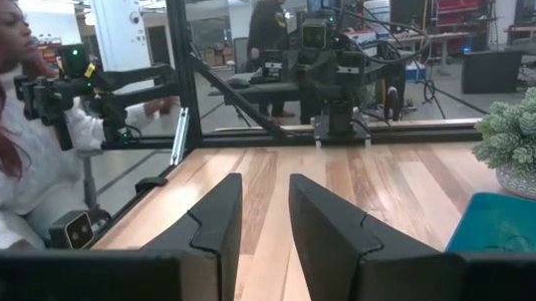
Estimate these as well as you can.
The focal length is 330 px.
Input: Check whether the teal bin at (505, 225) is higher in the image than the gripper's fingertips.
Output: No
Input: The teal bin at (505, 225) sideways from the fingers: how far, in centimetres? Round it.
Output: Right by 27 centimetres
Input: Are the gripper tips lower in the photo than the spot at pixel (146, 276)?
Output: No
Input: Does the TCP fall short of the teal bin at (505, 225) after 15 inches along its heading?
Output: No
